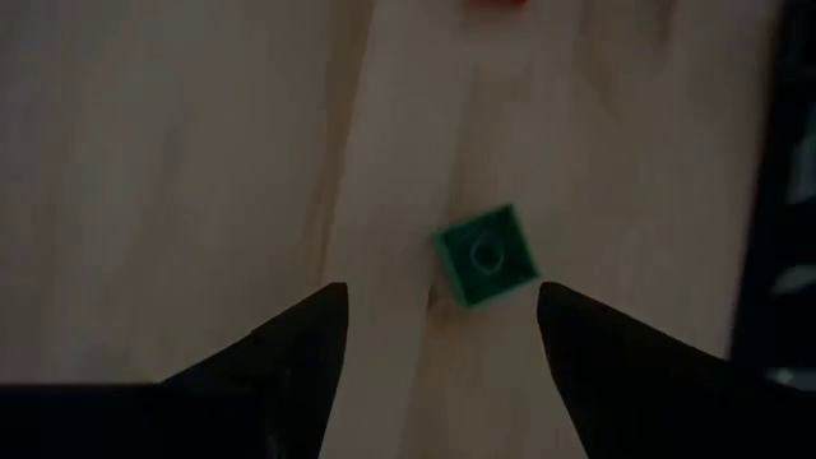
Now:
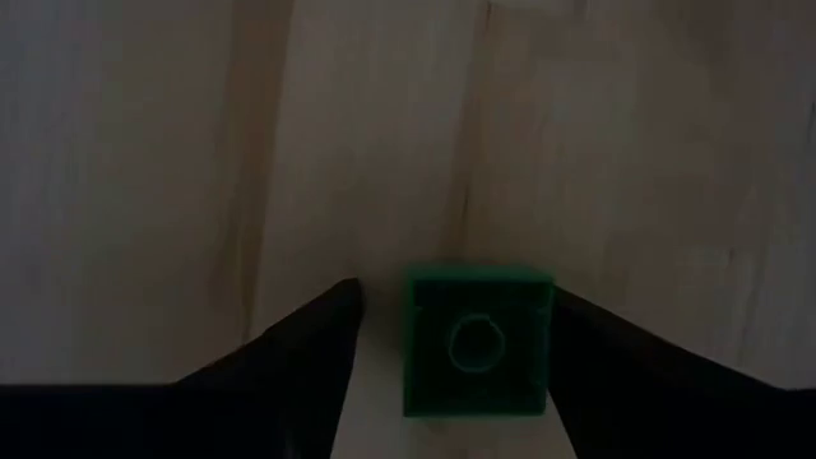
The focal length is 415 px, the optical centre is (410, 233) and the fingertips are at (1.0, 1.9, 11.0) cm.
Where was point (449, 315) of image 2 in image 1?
[466, 247]
